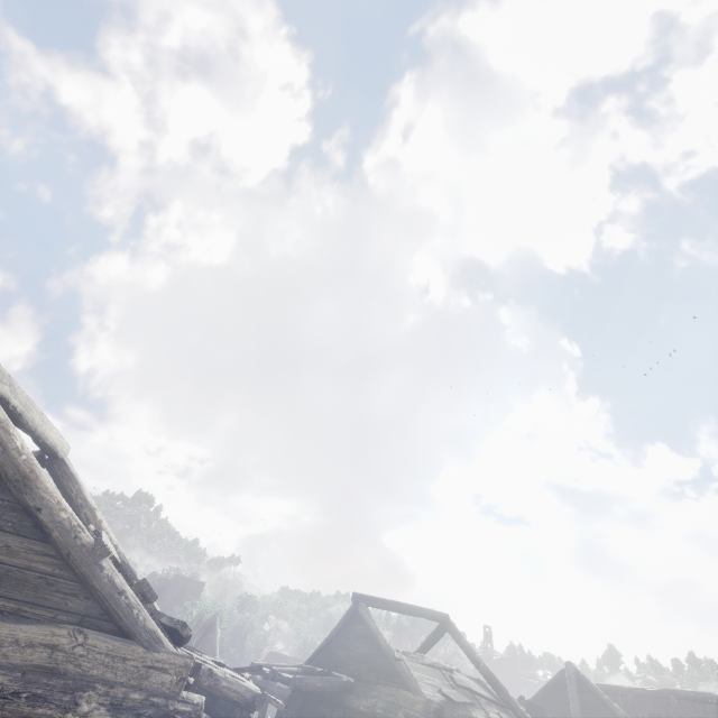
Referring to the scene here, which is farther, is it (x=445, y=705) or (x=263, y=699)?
(x=445, y=705)

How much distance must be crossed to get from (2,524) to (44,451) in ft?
15.2

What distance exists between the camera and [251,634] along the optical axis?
2072 inches

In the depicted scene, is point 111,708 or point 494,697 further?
point 494,697

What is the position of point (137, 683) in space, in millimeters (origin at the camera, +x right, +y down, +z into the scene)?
(-2616, 3834, 4238)

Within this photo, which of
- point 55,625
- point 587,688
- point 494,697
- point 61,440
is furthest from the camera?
point 587,688

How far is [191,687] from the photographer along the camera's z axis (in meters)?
4.84

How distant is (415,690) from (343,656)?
4641mm

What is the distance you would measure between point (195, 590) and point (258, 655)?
18.7 m

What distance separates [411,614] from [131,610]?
15.4 meters

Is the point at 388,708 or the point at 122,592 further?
the point at 388,708

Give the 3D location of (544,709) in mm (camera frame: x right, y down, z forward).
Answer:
(9220, 17410, 17828)

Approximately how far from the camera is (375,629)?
1399 cm

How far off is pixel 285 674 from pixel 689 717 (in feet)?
70.2

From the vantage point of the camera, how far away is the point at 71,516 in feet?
15.5

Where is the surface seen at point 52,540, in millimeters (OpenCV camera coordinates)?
(-3856, 2277, 4512)

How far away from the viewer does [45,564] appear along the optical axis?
443 centimetres

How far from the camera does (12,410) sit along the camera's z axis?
622 centimetres

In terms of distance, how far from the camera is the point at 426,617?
1655cm

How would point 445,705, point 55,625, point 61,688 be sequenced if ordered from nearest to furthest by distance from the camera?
point 61,688 → point 55,625 → point 445,705

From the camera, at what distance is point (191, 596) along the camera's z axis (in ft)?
148

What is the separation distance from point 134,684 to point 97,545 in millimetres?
1655

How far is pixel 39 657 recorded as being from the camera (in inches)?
156
